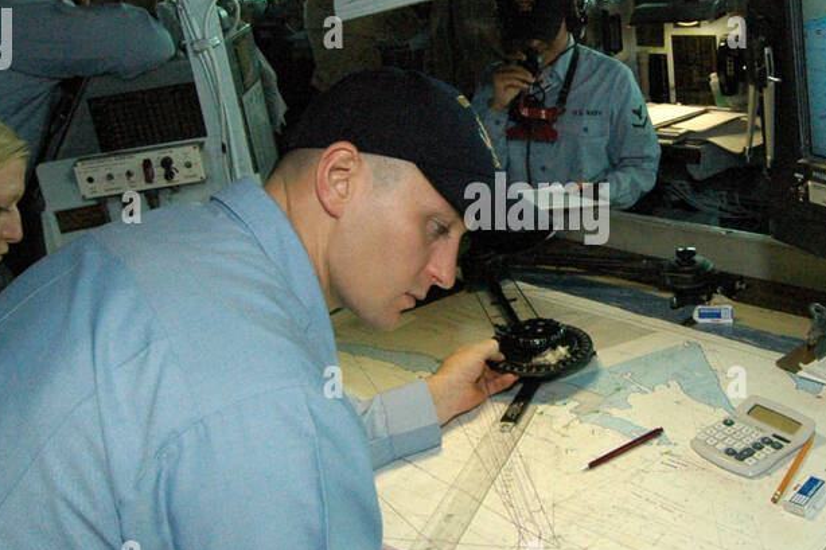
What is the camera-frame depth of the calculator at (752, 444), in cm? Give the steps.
Edge pixels: (691, 444), (813, 425)
Physical span parallel to the image plane ≈ 19.6 cm
Span in the image = √((813 - 691)² + (444 - 425)²) = 123 px
Focal length ≈ 920 px
Distance = focal length · physical span / span in the image = 920 · 19.6 / 123 = 146.6 cm
